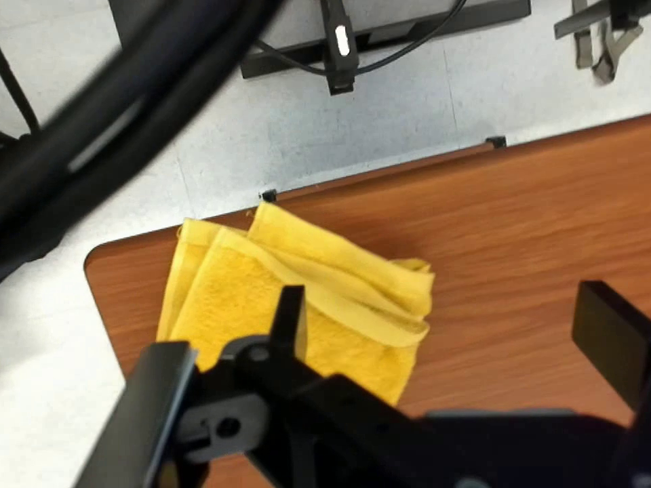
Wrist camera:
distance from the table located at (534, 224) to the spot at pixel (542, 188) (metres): 0.026
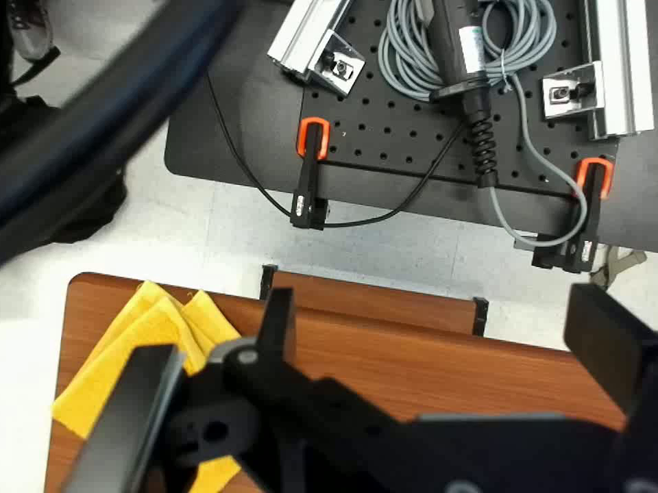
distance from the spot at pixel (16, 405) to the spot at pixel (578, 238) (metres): 1.370
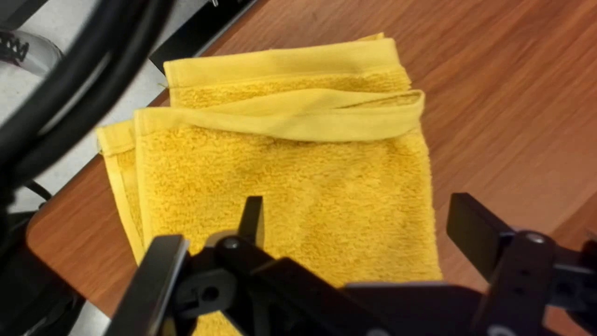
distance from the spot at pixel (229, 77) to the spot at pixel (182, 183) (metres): 0.065
